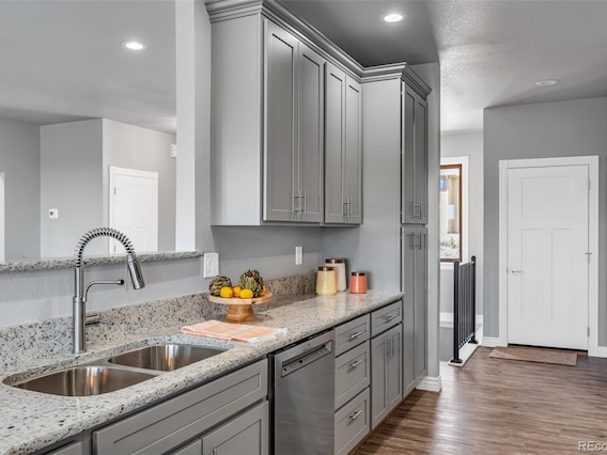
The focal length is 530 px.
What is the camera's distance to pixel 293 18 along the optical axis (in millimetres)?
2815

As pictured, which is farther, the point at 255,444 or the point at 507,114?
the point at 507,114

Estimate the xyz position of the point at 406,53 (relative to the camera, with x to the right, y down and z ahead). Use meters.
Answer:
(0.82, -1.39, 4.20)

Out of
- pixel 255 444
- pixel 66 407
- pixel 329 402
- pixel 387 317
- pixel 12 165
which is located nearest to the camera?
pixel 66 407

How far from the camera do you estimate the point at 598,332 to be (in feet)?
18.3

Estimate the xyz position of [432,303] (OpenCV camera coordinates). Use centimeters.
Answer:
(107, 63, 436)

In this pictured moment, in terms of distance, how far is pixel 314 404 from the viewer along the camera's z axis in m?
2.49

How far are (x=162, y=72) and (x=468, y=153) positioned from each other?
4.54 metres

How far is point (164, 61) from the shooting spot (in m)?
4.64

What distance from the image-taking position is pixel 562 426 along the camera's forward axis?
357 cm

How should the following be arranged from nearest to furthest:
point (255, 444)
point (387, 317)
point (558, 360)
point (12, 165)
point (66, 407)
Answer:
point (66, 407) < point (255, 444) < point (387, 317) < point (558, 360) < point (12, 165)

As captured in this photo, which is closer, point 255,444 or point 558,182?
point 255,444

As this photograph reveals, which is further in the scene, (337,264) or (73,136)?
(73,136)

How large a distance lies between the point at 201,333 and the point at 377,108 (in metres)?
2.34

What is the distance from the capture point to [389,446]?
3219mm

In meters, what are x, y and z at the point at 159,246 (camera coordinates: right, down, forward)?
(-2.15, 0.28, 7.89)

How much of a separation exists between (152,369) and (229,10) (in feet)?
5.82

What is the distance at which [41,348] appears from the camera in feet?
5.94

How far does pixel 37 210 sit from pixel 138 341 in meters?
6.29

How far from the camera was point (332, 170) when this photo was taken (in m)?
3.38

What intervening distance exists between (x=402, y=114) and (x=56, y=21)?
2538mm

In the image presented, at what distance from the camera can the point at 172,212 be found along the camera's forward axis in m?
8.13

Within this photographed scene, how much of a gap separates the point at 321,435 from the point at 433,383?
2.06 m
